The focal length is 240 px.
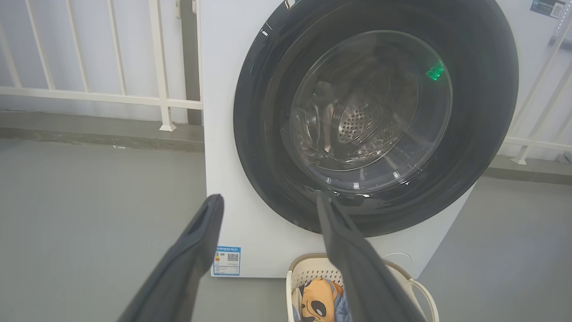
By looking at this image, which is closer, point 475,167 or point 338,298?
point 475,167

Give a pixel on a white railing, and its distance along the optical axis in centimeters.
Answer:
(80, 95), 106.5 centimeters

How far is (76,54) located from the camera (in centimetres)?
96.3

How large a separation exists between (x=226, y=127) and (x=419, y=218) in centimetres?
42.7

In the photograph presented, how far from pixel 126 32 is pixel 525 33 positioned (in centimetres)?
128.3

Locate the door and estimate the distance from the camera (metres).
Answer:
(479, 84), 0.388 metres

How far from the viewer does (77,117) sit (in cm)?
119.3

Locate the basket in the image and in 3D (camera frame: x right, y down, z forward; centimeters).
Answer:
(306, 273), at (4.7, 26.3, 57.3)

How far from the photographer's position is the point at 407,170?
49.5 cm

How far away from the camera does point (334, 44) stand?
1.223 feet

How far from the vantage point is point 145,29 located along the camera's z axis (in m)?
0.980

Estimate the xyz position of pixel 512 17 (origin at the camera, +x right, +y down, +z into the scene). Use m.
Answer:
(0.365, -0.232, 0.373)

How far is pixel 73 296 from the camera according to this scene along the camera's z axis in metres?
0.526

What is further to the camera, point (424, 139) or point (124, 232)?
point (124, 232)

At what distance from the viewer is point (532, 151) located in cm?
142.5

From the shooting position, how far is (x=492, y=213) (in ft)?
3.478

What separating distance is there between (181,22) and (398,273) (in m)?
1.176

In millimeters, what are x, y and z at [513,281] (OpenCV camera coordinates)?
(702, 372, 737)

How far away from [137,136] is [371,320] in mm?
1316

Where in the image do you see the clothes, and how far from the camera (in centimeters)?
[318, 301], 52.9 centimeters

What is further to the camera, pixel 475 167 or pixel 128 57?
pixel 128 57
